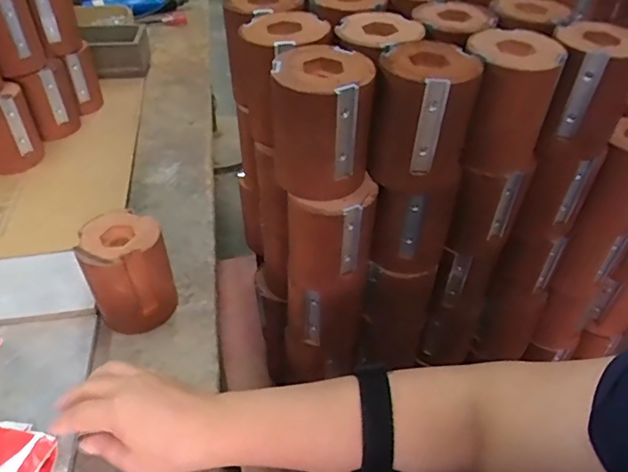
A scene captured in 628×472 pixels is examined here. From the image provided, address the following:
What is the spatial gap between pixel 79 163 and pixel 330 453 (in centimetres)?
58.5

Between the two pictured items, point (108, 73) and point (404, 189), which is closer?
point (404, 189)

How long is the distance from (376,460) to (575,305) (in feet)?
1.355

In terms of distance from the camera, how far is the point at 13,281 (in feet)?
1.789

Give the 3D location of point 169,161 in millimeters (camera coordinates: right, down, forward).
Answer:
(-211, -108, 762)

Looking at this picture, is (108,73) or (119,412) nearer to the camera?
(119,412)

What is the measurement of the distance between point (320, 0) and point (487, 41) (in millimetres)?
171

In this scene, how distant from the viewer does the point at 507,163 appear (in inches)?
19.84

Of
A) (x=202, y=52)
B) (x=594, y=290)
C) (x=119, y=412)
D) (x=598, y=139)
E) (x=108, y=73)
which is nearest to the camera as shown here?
(x=119, y=412)

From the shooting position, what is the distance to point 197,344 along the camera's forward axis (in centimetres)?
52.1

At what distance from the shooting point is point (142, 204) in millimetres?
686

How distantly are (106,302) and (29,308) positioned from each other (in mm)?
97

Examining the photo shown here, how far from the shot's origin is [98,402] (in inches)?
14.57

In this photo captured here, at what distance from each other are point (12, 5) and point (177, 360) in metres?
0.521

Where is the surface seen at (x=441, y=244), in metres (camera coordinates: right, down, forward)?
(0.125, 0.008, 0.513)

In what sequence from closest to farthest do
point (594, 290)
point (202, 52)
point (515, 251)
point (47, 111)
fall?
point (515, 251) < point (594, 290) < point (47, 111) < point (202, 52)

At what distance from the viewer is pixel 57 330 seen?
51.0 centimetres

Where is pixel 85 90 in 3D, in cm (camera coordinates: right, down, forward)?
(-36.1, -23.0, 82.7)

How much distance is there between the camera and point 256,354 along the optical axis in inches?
30.96

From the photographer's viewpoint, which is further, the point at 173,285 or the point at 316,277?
the point at 173,285

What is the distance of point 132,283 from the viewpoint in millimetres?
486

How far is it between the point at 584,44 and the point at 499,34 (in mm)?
70

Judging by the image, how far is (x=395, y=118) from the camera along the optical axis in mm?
406
